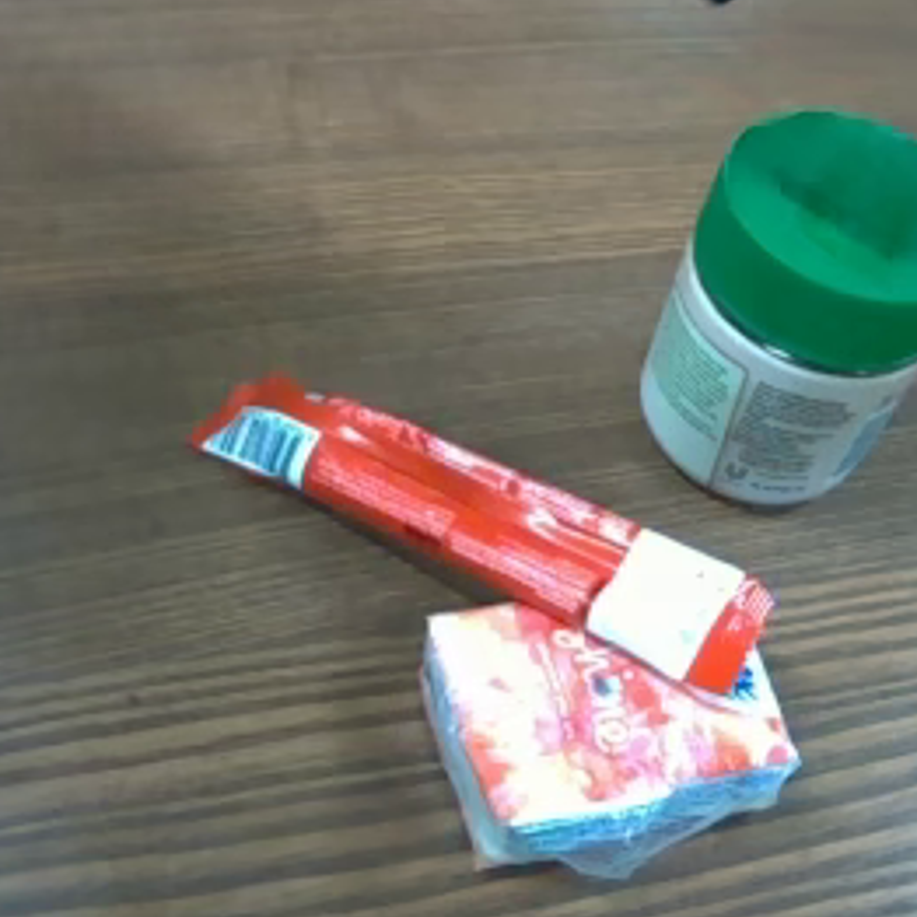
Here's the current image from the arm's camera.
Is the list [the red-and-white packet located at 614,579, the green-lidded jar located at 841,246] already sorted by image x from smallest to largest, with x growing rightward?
yes
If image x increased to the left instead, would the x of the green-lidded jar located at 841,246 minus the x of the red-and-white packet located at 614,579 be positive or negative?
negative
